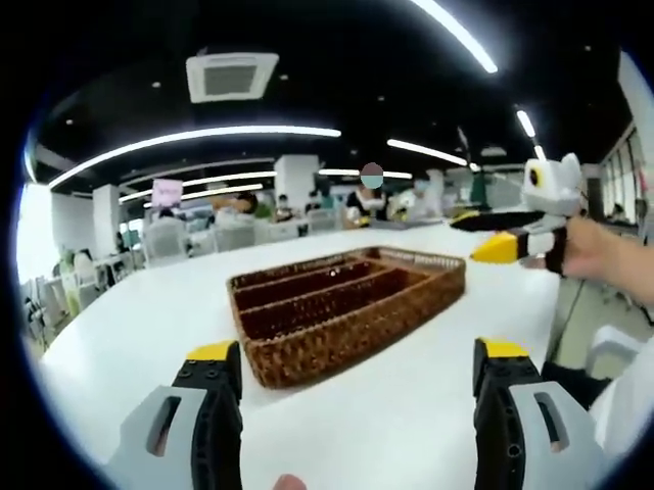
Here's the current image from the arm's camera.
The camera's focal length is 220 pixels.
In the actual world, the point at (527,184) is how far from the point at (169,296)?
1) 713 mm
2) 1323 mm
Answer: 1)
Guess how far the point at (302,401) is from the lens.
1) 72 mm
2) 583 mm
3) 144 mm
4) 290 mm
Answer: 3)
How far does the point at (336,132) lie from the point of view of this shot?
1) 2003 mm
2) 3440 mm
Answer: 2)
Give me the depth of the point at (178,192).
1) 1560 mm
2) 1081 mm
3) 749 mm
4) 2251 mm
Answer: 4)
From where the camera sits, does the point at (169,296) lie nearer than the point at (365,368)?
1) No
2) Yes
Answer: 1)
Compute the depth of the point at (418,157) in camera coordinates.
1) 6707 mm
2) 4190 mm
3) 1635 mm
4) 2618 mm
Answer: 2)
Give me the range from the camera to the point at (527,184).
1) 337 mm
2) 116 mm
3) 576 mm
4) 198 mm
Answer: 4)
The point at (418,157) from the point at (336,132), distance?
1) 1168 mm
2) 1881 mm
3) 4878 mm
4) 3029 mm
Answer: 2)
